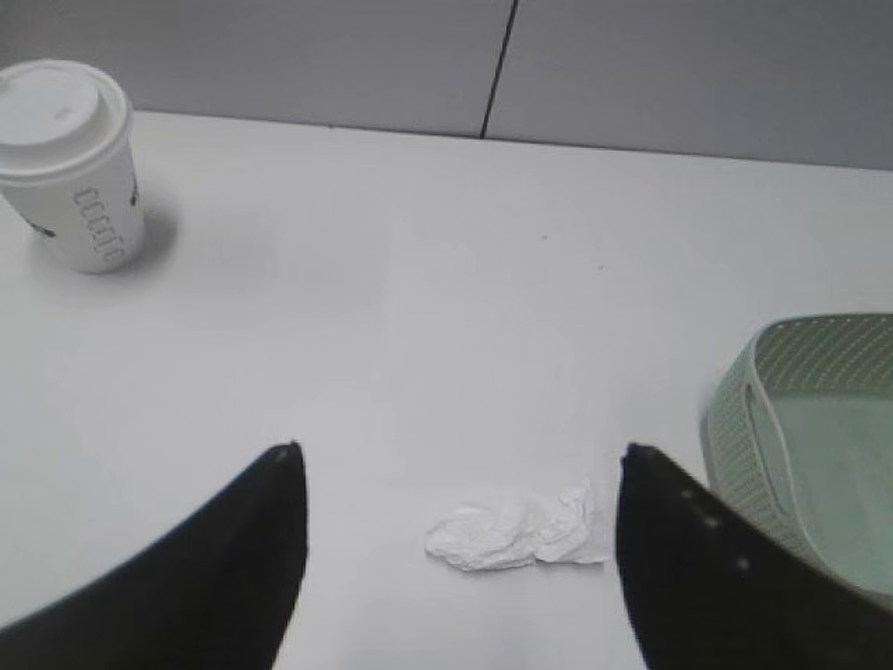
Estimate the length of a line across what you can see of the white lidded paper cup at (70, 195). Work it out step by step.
Physical size ≈ 13.1 cm
Endpoints: (56, 61), (79, 270)
Size in the image = √((79 - 56)² + (270 - 61)²) = 210 px
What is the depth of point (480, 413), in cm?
44.7
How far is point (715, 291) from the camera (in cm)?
53.1
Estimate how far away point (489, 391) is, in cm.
45.6
